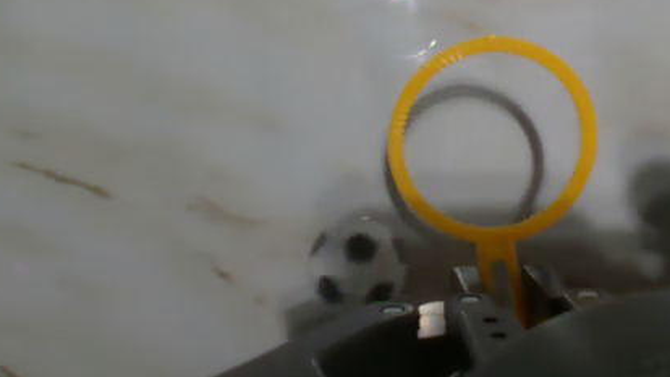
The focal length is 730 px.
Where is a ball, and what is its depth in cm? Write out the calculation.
Location: (356, 258)
Edges: (309, 267), (406, 257)
Size in the image = √((406 − 309)² + (267 − 257)²) = 98 px
Actual size ≈ 3.4 cm
Depth = focal length × actual size / size in the image = 730 × 3.4 / 98 = 25.3 cm
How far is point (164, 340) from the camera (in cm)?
28.4
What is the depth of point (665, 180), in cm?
28.0
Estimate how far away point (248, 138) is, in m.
0.28
